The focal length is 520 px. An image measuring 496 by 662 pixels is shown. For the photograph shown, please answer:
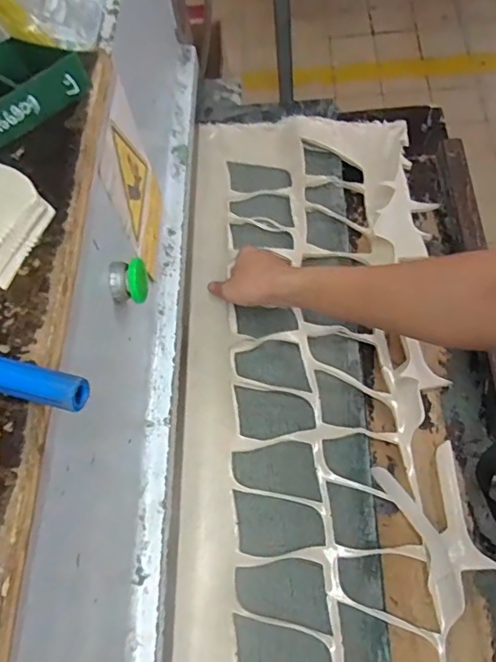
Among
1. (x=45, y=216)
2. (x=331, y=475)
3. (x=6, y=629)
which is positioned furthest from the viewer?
(x=331, y=475)

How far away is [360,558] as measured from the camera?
53.0 centimetres

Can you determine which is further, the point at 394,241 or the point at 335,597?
the point at 394,241

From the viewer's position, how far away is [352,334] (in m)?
0.639

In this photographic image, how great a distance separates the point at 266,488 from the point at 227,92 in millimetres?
714

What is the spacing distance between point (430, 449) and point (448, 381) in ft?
0.285

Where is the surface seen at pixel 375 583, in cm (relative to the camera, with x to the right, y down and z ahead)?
(13.3, 26.1, 52.1)

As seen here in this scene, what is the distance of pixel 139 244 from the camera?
0.532m

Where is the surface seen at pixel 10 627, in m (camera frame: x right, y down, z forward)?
(-0.120, 0.150, 0.261)

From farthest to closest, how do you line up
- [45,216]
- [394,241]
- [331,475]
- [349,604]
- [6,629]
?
[394,241] > [331,475] > [349,604] > [45,216] > [6,629]

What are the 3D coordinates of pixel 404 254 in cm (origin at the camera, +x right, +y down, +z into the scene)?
(20.9, -10.1, 68.6)

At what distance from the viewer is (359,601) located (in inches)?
20.17

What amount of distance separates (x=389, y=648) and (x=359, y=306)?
1.117 ft

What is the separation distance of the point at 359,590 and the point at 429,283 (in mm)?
319

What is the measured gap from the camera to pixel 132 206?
52.5 centimetres

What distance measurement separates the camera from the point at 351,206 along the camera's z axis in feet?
2.472

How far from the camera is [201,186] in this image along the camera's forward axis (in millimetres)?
800

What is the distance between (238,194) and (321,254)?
169mm

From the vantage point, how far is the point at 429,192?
746 mm

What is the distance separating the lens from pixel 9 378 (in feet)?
0.964

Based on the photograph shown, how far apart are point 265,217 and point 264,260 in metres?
0.201

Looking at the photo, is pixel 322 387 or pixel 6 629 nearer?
pixel 6 629
